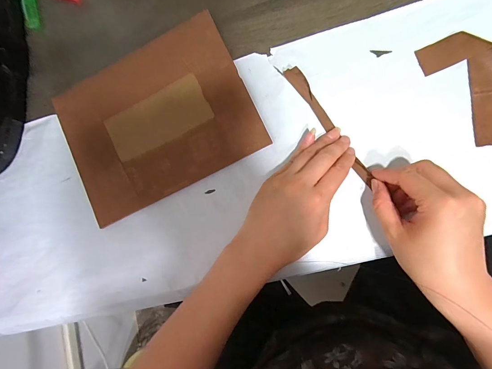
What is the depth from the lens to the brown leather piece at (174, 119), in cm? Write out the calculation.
Edges: (73, 161), (240, 77)
Physical size across the line of sight ≈ 23.0 cm
Size in the image = √((240 − 73)² + (161 − 77)²) = 187 px
Focal length ≈ 290 px
Depth = focal length × physical size ÷ size in the image = 290 × 23.0 ÷ 187 = 35.7 cm
